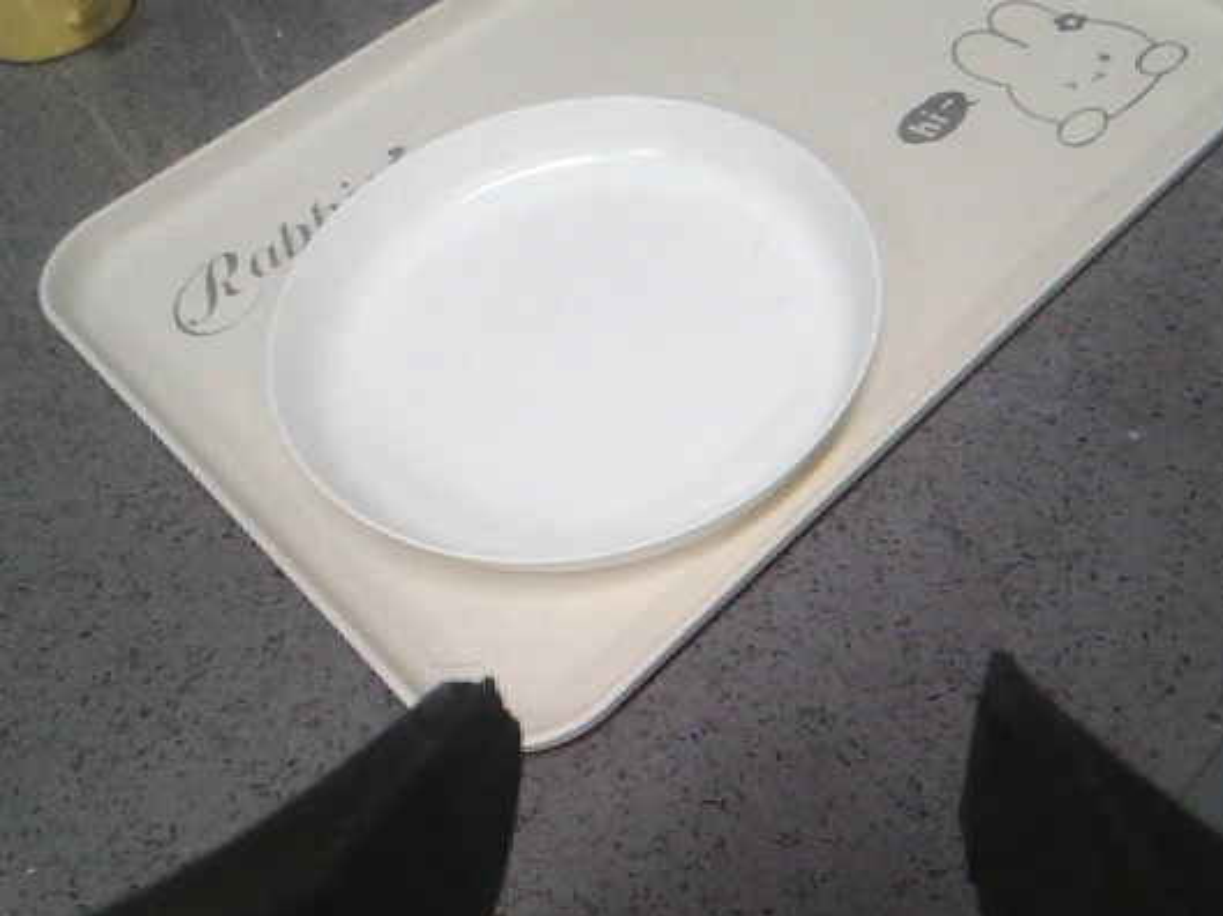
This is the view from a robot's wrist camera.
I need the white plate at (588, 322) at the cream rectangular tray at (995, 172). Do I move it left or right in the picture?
right

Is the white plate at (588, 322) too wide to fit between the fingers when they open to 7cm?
yes

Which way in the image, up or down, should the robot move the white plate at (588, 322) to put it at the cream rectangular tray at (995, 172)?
up

